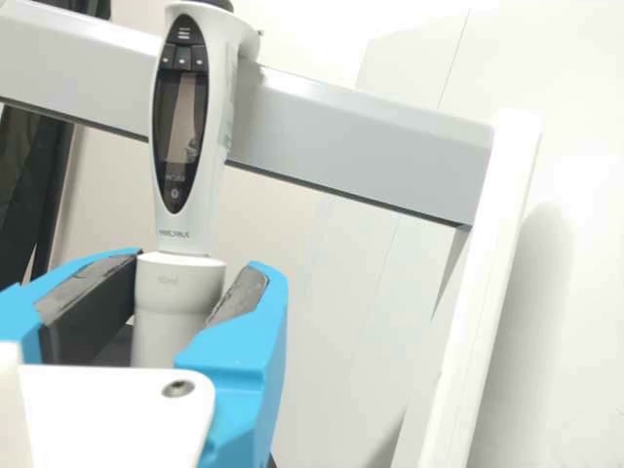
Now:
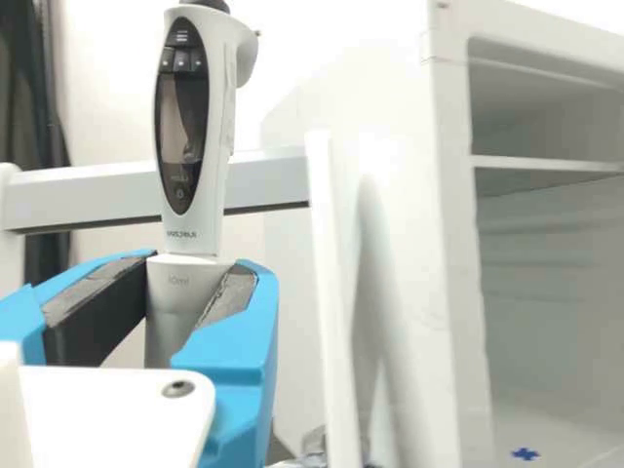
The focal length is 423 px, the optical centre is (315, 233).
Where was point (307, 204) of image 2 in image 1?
[460, 226]
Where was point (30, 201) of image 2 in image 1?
[27, 57]
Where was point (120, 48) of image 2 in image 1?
out of view
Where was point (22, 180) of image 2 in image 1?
[24, 18]
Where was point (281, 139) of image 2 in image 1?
[400, 80]
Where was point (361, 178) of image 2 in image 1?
[541, 205]
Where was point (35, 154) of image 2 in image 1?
out of view
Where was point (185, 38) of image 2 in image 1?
moved
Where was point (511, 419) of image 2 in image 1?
out of view
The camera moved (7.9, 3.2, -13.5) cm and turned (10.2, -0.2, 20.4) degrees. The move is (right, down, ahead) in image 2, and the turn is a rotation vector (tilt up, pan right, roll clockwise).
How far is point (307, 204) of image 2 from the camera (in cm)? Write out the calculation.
Match in image 1: (460, 226)
Lens distortion: small
Without the rotation = (460, 226) rotated by (-10.2, 0.2, -20.4) degrees = (464, 249)
Shift in x = 464 - 307 = 157 px
Pixels from centre = 464 - 315 = 149 px
Depth = (focal length · move right - pixels from centre · move ahead) / shift = (423 · 7.9 - 149 · (-13.5)) / 157 = (3341.7 - (-2011.5)) / 157 = 5353.2 / 157 = 34.1 cm
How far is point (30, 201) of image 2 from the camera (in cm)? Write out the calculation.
Match in image 1: (27, 57)
Lens distortion: small
Without the rotation = (27, 57) rotated by (-10.2, 0.2, -20.4) degrees = (10, 243)
Shift in y = 243 - 201 = 42 px
Pixels from centre = 243 - 233 = 10 px
Depth = (focal length · move down - pixels from centre · move ahead) / shift = (423 · 3.2 - 10 · (-13.5)) / 42 = (1353.6 - (-135)) / 42 = 1488.6 / 42 = 35.4 cm
